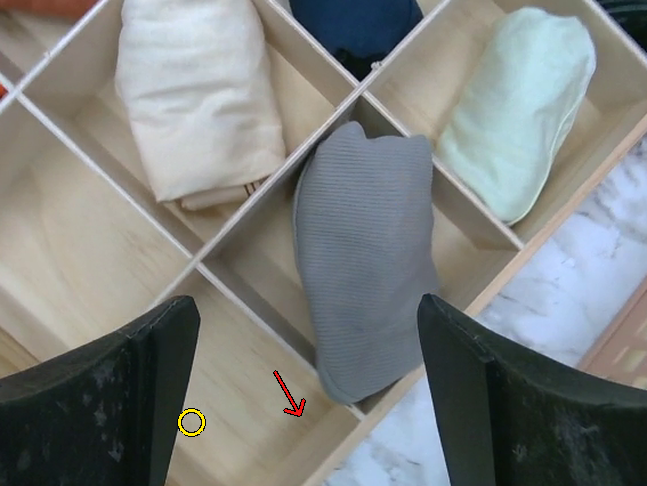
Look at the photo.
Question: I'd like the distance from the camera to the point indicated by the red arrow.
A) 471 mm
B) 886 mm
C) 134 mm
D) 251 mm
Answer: D

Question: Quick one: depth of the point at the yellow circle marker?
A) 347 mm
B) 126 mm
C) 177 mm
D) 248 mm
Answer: D

